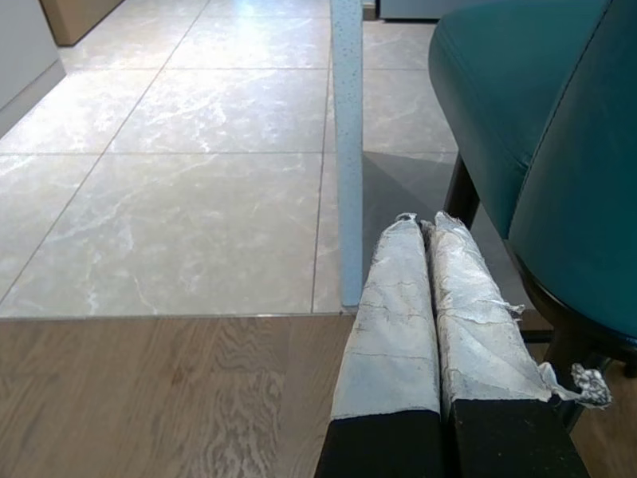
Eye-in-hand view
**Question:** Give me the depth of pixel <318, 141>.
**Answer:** Pixel <318, 141> sits about 1.604 m away.

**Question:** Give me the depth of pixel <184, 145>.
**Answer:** Pixel <184, 145> sits about 1.609 m away.

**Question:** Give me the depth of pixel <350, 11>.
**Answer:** Pixel <350, 11> sits about 0.692 m away.

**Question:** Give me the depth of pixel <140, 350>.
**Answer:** Pixel <140, 350> sits about 1.008 m away.

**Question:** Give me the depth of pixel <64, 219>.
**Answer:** Pixel <64, 219> sits about 1.342 m away.

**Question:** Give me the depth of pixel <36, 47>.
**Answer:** Pixel <36, 47> sits about 1.874 m away.

